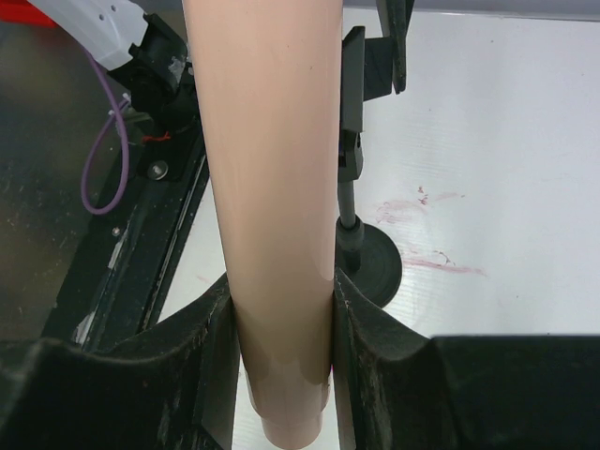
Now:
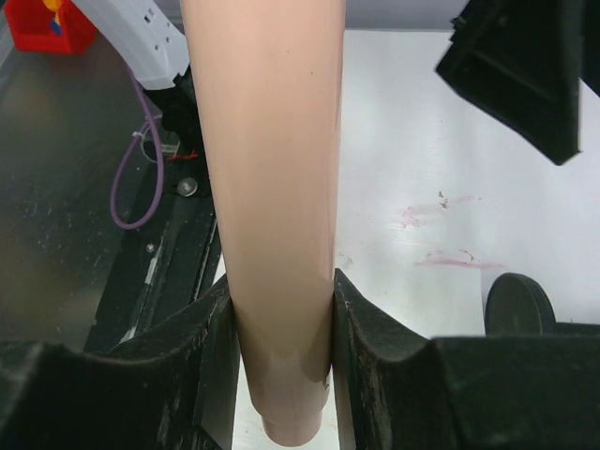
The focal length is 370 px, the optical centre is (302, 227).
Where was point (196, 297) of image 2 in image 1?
[161, 285]
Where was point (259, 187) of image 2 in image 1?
moved
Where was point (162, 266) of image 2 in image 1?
[127, 251]
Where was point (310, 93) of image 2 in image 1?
moved
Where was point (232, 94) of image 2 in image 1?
moved
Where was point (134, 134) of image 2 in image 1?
[110, 113]
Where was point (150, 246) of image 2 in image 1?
[116, 229]
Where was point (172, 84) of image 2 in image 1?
[130, 57]
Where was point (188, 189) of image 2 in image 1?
[159, 173]
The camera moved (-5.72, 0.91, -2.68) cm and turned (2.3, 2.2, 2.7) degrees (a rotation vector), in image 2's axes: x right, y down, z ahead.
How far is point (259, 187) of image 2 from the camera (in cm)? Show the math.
Match in image 1: it moved, so can't triangulate
Depth ~ 8.3 cm
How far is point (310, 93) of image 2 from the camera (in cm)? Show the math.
Match in image 1: it moved, so can't triangulate
Depth ~ 7.5 cm
